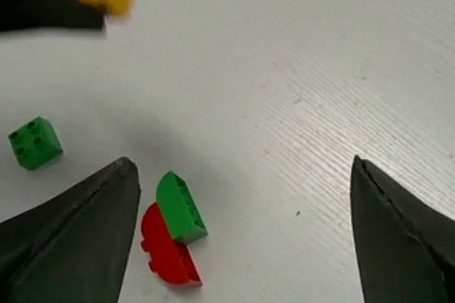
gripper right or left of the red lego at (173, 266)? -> right
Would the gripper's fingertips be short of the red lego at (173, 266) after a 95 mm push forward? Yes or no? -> no
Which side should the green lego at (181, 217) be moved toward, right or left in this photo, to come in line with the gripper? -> right
